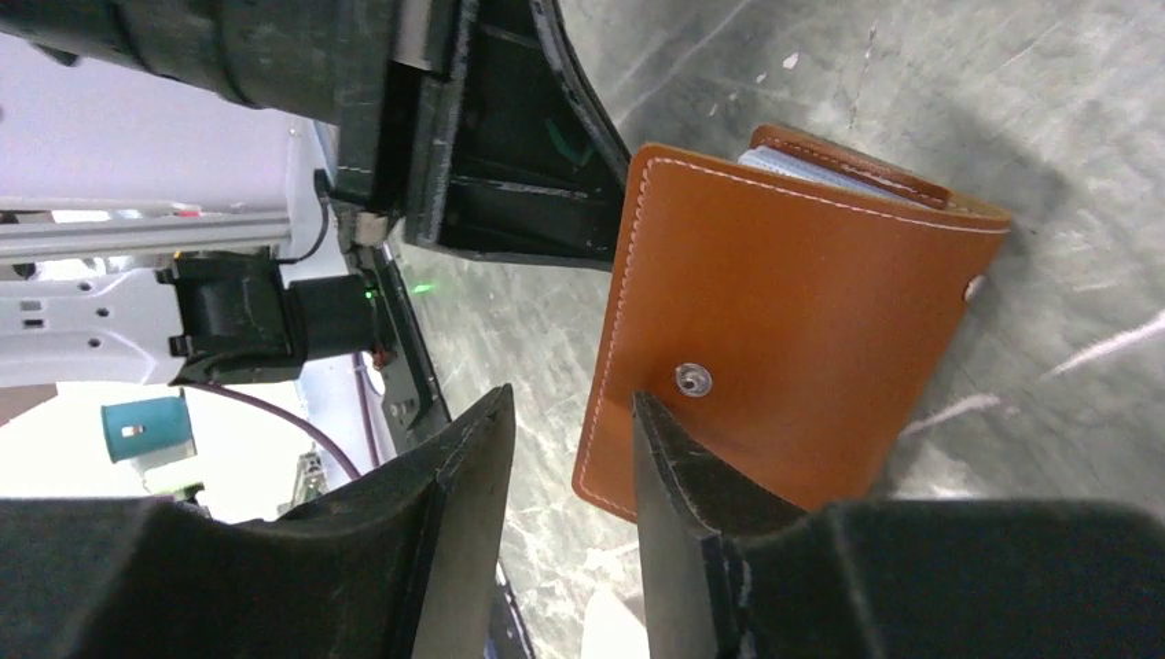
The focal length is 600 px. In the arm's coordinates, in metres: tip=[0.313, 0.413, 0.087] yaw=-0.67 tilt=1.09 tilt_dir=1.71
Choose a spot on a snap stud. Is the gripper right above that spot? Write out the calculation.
Snap stud: pixel (691, 378)
Spot straight below the gripper: (596, 395)
Gap right in the picture ≈ 0.022 m
Gap up in the picture ≈ 0.009 m
Picture right, in the arm's axes = (cos(yaw), sin(yaw)) = (cos(-0.67), sin(-0.67)) = (0.784, -0.621)
Picture up, in the arm's axes = (-sin(yaw), cos(yaw)) = (0.621, 0.784)
Move = gap right × picture right + gap up × picture up = 0.022 × (0.784, -0.621) + 0.009 × (0.621, 0.784) = (0.023, -0.007) m
New position = tip + move = (0.313, 0.413) + (0.023, -0.007) = (0.336, 0.406) m
Length of the move = √(0.023² + (-0.007)²) = 0.024 m
Lined up (within 0.02 m)? 0.024 ≥ 0.02, so no
